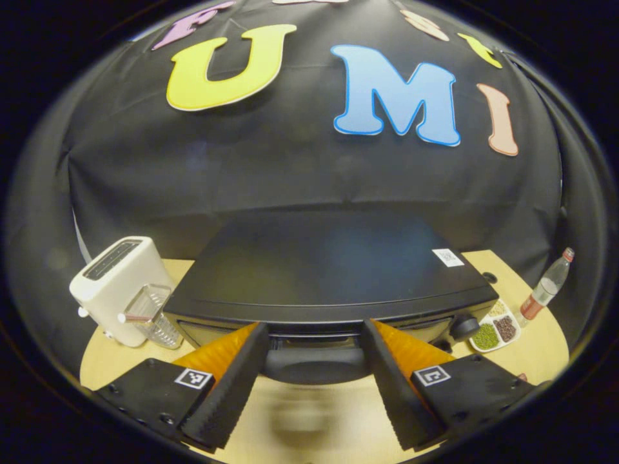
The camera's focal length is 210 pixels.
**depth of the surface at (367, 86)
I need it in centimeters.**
34.5

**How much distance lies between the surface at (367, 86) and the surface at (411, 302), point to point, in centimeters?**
49.0

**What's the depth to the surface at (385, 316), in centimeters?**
14.4

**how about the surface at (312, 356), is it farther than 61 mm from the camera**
Yes.

